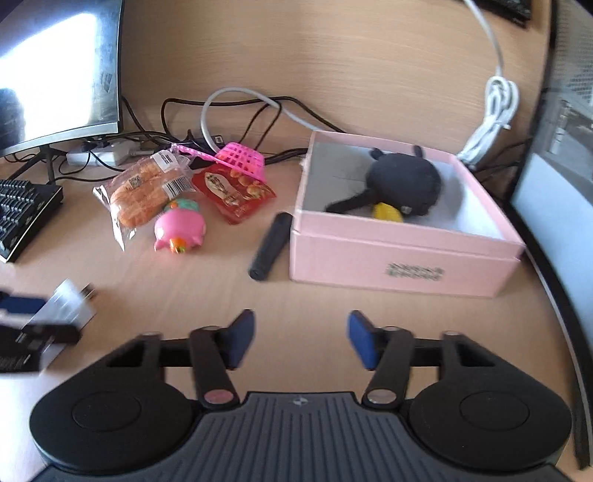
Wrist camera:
<question>Where should a robot be, left or right of the pink box near (400,263), to pull it away from the side edge of the picture it's nearest?
Options: right | left</question>
<answer>left</answer>
<question>Is the horizontal gap from the pink box near (400,263) to the left edge bigger than half the image width?
Options: yes | no</question>
<answer>yes</answer>
<question>If the arm swaps the places of the black plush and the red snack packet near (234,193), which way does the red snack packet near (234,193) travel in the image, left or right?
Options: left | right</question>
<answer>right</answer>
<question>Looking at the front of a transparency of this image, is the black cylinder near (269,247) on the left or right of the pink pig toy?
Options: left | right</question>
<answer>right</answer>
